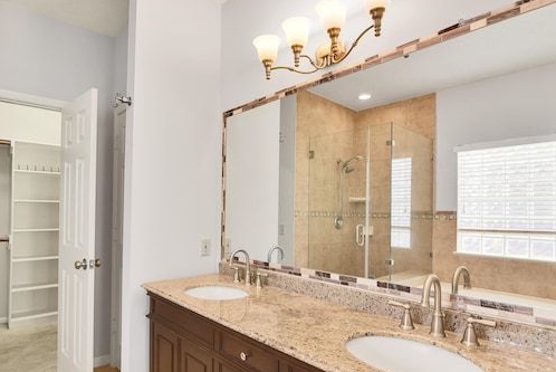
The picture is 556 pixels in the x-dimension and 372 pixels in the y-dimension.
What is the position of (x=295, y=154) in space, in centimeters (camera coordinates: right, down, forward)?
(10, -18, 206)

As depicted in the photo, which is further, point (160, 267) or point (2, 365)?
point (2, 365)

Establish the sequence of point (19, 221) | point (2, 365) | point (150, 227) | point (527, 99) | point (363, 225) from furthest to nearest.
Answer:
point (19, 221) > point (2, 365) > point (150, 227) > point (363, 225) > point (527, 99)

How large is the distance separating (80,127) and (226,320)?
5.83 ft

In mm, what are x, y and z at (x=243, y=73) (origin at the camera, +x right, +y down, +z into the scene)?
(-238, -758, 2376)

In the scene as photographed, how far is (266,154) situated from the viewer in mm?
2249

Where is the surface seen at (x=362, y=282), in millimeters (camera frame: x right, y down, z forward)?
(392, 455, 1650)

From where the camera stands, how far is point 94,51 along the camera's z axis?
295cm

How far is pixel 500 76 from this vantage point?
1.33 m

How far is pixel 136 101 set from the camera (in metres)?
2.12

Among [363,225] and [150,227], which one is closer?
[363,225]

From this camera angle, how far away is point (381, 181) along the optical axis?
1.70 metres

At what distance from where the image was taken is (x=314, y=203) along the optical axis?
77.2 inches

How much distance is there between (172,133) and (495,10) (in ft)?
5.80

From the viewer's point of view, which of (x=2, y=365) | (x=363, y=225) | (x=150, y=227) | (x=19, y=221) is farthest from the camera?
(x=19, y=221)

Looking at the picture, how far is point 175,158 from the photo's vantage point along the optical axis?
2287 millimetres

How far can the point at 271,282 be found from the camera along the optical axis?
6.69ft

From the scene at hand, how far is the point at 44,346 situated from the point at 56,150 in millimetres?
2191

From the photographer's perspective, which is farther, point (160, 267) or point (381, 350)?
point (160, 267)

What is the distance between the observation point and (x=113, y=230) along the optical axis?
2856mm

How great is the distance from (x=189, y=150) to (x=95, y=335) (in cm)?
185

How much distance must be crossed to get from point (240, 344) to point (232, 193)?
3.97ft

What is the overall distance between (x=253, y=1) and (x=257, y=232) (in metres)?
1.51
